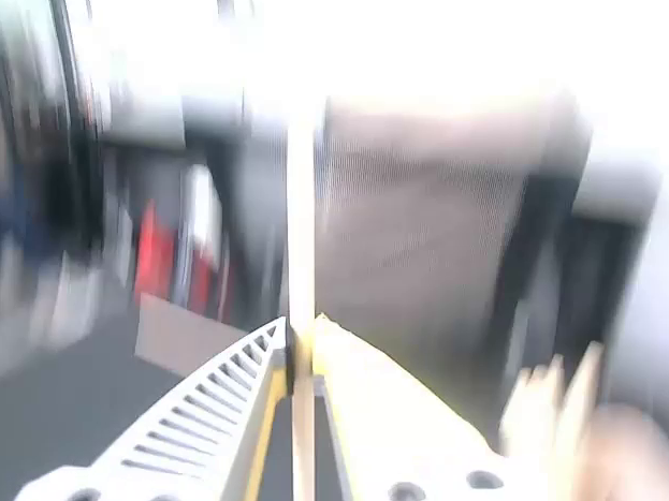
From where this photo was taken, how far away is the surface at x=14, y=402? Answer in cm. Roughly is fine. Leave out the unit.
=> 45
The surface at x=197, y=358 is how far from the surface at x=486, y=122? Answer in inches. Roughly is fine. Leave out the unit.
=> 15
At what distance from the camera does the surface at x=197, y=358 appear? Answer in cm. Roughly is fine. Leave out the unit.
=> 53
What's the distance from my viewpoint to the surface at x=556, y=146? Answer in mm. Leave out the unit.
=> 477
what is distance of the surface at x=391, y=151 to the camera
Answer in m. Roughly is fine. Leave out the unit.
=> 0.53
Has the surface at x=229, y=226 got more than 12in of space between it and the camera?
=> yes
